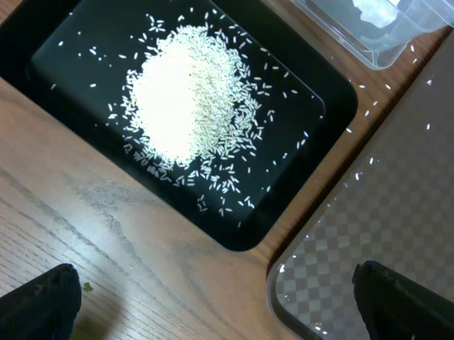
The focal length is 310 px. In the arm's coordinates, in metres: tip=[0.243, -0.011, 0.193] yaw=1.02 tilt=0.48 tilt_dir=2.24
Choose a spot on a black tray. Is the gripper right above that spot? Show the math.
Black tray: at (23, 38)
Going straight down, the gripper lands at: (179, 208)
Gap right in the picture ≈ -0.129 m
Gap up in the picture ≈ 0.139 m
Picture right, in the arm's axes = (cos(yaw), sin(yaw)) = (cos(1.02), sin(1.02)) = (0.523, 0.852)
Picture up, in the arm's axes = (-sin(yaw), cos(yaw)) = (-0.852, 0.523)
Move = gap right * picture right + gap up * picture up = -0.129 * (0.523, 0.852) + 0.139 * (-0.852, 0.523) = (-0.186, -0.037) m
Target = tip + move = (0.243, -0.011) + (-0.186, -0.037) = (0.057, -0.048) m
Distance to move = sqrt((-0.186)^2 + (-0.037)^2) = 0.190 m
Lined up (within 0.02 m)? 0.190 >= 0.02, so no
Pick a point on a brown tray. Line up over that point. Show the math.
Brown tray: at (402, 217)
Going straight down, the gripper lands at: (179, 208)
Gap right in the picture ≈ 0.241 m
Gap up in the picture ≈ -0.018 m
Picture right, in the arm's axes = (cos(yaw), sin(yaw)) = (cos(1.02), sin(1.02)) = (0.523, 0.852)
Picture up, in the arm's axes = (-sin(yaw), cos(yaw)) = (-0.852, 0.523)
Move = gap right * picture right + gap up * picture up = 0.241 * (0.523, 0.852) + (-0.018) * (-0.852, 0.523) = (0.141, 0.196) m
Target = tip + move = (0.243, -0.011) + (0.141, 0.196) = (0.384, 0.185) m
Distance to move = sqrt(0.141^2 + 0.196^2) = 0.241 m
Lined up already (within 0.02 m)? 0.241 >= 0.02, so no
